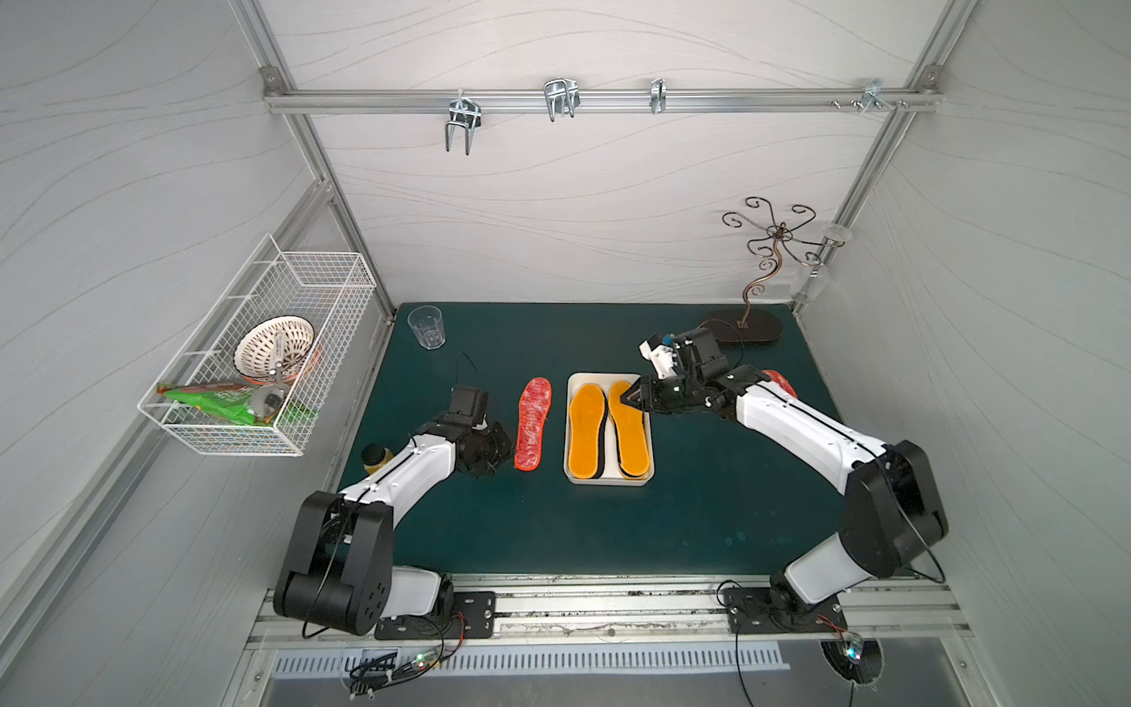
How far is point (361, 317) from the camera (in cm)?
78.4
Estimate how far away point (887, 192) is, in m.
0.929
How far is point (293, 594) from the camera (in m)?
0.425
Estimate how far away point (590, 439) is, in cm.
95.4
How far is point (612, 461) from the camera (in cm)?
93.0
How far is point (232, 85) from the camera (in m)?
0.723
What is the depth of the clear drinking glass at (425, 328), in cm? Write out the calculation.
Actual size ~ 12.0 cm
Opposite edges: (423, 305), (427, 350)
Size in the image = sqrt((427 - 423)**2 + (350 - 305)**2) = 45 px
Focal length ~ 430 px
Depth = focal length * actual size / size in the image = 430 * 12.0 / 45 = 114.7 cm
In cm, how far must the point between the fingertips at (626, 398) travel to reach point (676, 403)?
13.2
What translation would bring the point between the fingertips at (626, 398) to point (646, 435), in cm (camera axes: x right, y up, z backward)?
5.4, -9.2, -8.8
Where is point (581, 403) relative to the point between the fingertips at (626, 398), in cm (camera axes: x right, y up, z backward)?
-8.9, -2.9, -15.2
